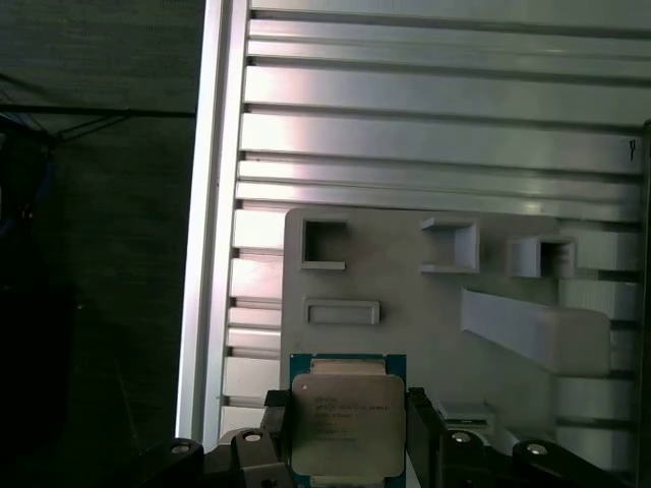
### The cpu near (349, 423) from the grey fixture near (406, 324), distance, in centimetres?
Estimated: 17.6 centimetres.

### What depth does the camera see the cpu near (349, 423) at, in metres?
About 0.150 metres from the camera.

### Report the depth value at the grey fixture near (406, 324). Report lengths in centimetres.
The camera is 31.7 centimetres from the grey fixture near (406, 324).

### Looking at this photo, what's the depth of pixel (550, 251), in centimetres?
Roughly 29.7 centimetres from the viewpoint.

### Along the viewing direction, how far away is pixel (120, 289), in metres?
Roughly 1.177 metres.

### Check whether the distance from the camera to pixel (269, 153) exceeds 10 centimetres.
Yes.

